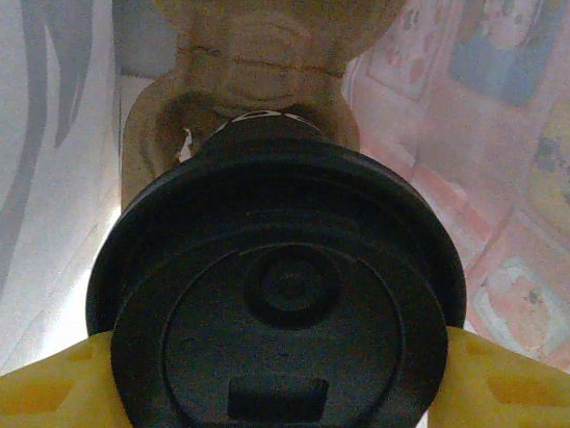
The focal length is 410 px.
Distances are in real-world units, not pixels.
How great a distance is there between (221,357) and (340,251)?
33 mm

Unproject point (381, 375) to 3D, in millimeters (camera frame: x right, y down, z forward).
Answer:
(19, 33, 84)

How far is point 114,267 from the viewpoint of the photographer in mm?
81

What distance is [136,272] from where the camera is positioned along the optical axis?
0.074 m

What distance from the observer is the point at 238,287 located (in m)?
0.074

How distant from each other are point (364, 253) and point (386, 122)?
17.2cm

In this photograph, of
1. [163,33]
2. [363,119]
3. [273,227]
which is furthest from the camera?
[363,119]

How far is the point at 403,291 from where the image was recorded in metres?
0.074

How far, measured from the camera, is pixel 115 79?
0.199 metres

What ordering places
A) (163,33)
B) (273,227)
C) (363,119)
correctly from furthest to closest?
(363,119), (163,33), (273,227)

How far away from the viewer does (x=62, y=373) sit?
73 mm

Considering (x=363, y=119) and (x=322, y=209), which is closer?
(x=322, y=209)

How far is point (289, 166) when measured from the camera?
2.93 inches

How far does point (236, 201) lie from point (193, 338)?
0.092ft

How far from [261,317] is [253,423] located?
27 mm

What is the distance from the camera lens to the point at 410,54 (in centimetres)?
20.8

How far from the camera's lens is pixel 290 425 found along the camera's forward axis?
88 millimetres

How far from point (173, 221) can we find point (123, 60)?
0.154 meters

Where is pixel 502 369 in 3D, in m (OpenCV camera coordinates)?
(0.039, 0.028, 0.075)

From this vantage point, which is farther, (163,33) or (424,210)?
(163,33)

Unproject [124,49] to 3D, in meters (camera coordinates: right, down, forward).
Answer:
(-0.078, -0.080, 0.192)

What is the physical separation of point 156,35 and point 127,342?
0.163 meters

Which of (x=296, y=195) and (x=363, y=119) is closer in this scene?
(x=296, y=195)
